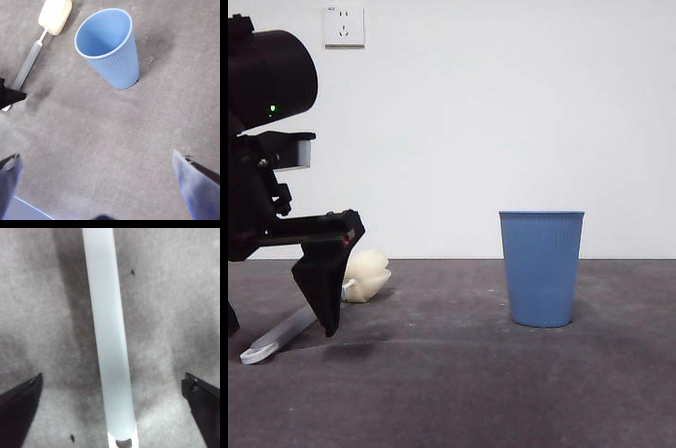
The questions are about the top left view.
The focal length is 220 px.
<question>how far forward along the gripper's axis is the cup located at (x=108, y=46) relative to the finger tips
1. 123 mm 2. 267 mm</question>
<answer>2</answer>
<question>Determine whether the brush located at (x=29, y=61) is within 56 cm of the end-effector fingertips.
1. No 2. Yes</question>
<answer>2</answer>
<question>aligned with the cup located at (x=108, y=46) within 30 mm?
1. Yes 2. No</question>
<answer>2</answer>
